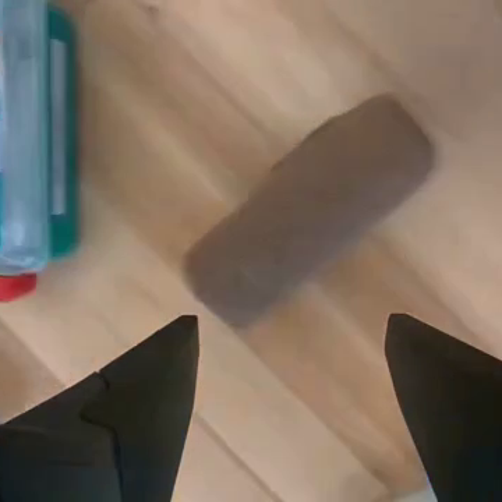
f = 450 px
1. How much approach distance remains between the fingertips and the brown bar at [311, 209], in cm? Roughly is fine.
8 centimetres
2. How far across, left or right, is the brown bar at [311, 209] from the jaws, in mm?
Right 14 millimetres
